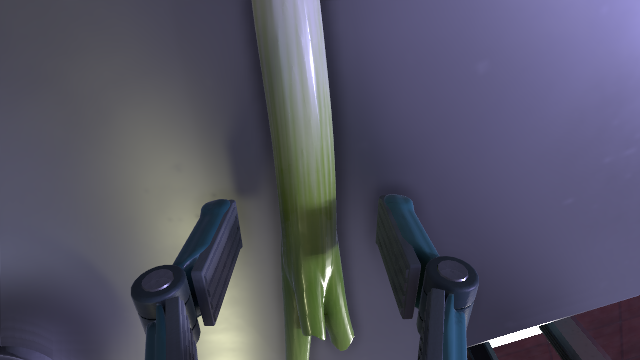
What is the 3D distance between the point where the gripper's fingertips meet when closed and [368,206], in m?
0.039

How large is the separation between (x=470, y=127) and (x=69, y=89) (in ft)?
0.542

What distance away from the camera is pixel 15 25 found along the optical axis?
120 mm

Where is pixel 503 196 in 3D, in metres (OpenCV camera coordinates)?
(0.088, 0.008, 0.159)

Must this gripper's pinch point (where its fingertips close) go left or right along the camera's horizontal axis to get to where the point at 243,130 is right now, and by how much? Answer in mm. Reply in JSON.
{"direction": "left", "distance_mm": 28}

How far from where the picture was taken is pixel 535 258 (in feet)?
0.583

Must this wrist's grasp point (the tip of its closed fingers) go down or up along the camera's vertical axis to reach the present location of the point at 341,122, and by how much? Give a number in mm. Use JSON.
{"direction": "up", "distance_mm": 47}

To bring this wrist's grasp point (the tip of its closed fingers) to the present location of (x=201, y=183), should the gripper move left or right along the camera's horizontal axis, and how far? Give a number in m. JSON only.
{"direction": "left", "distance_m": 0.050}

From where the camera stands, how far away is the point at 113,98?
133mm

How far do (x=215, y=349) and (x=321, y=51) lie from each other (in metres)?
0.187

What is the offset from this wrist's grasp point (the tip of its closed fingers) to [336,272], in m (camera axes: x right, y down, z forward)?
(0.013, 0.021, 0.024)

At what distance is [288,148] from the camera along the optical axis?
0.122 m

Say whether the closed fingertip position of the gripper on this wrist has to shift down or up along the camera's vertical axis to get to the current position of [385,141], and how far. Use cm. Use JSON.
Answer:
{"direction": "up", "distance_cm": 4.0}

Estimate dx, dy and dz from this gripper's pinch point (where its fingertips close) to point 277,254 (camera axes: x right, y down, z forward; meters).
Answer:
(-0.017, 0.016, 0.037)

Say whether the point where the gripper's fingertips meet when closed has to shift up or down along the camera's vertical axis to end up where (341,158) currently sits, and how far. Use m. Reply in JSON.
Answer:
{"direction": "up", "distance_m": 0.033}

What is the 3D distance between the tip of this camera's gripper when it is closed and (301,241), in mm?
7

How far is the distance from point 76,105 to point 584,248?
25.2 centimetres

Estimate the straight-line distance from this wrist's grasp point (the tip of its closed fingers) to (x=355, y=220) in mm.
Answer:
37

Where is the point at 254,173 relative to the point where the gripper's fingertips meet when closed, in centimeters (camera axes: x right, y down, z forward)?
(-2.5, -2.6, 1.5)

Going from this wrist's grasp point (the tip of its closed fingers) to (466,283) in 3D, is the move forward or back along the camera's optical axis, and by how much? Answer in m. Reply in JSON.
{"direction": "back", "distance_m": 0.042}
